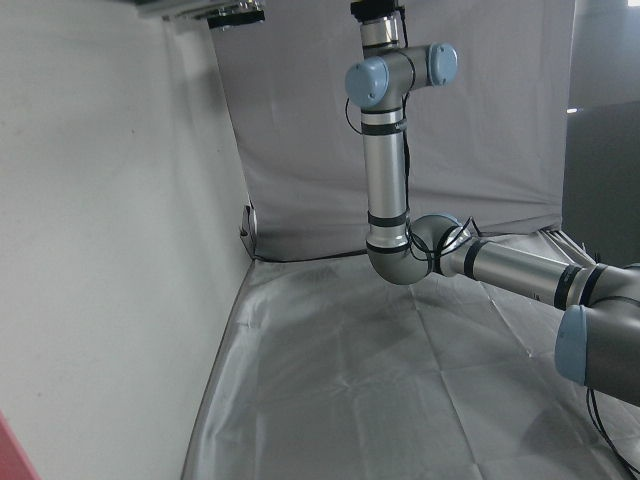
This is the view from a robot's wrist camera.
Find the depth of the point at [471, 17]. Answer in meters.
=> It's roughly 1.180 m from the lens.
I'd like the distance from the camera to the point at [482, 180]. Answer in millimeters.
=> Roughly 1323 mm.
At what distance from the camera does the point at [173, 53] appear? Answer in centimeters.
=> Roughly 90.2 cm.
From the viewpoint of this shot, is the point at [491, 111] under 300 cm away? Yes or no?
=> Yes
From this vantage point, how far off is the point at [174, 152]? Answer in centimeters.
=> Looks like 86.5 cm.
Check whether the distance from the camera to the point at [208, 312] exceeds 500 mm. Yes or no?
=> Yes
